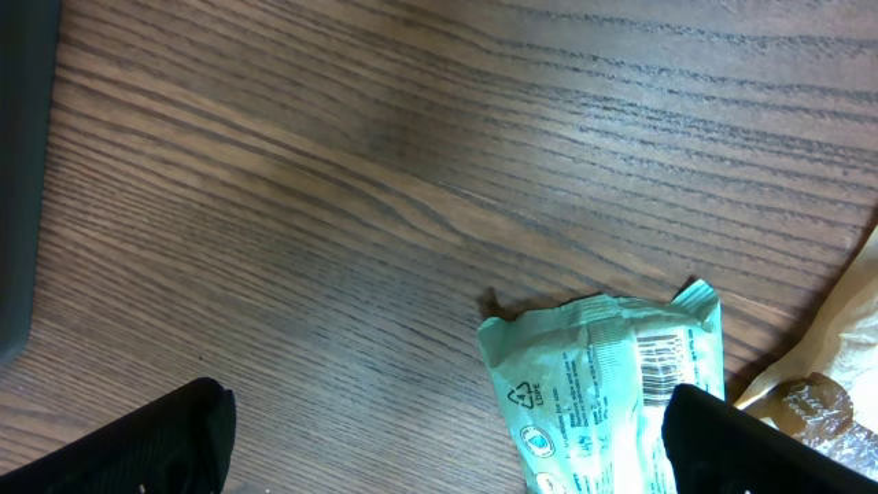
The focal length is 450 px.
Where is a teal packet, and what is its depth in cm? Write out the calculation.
Location: (590, 361)
Opposite edges: (502, 413), (722, 381)
Size in the image = √((722 − 502)² + (413 − 381)²) = 222 px
Real size ≈ 7.3 cm
Depth = focal length × real size / size in the image = 450 × 7.3 / 222 = 14.8 cm
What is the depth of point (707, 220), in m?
0.15
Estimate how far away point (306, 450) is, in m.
0.20
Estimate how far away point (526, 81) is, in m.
0.14
